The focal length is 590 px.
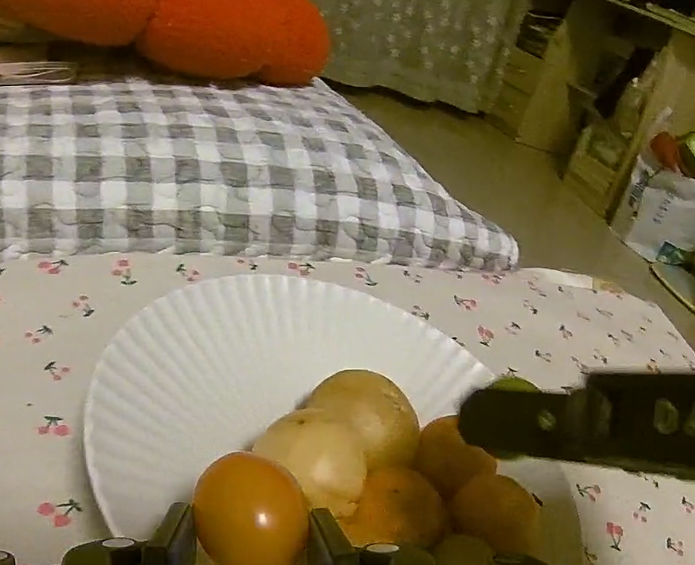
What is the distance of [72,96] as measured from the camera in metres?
0.372

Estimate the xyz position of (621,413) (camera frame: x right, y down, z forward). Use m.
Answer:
(0.056, 0.024, 0.107)

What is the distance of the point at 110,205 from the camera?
0.322 meters

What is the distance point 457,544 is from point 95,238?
256 mm

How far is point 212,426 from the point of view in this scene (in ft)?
0.728

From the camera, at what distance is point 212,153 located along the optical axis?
359 mm

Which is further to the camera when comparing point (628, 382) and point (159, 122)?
point (159, 122)

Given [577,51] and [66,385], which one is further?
[577,51]

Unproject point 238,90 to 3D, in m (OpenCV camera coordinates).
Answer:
(-0.082, -0.155, 0.449)

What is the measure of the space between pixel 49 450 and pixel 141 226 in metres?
0.155

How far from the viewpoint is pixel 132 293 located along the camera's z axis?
0.304 metres

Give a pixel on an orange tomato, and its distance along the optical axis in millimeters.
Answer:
(252, 525), 127 millimeters

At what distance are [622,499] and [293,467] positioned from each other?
0.700ft

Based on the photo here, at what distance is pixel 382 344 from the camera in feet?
0.953

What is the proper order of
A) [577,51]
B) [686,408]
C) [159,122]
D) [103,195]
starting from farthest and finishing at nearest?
[577,51] → [159,122] → [103,195] → [686,408]

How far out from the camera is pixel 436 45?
2084mm

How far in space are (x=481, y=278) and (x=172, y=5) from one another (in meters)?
0.297

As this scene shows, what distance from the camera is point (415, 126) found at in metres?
1.999
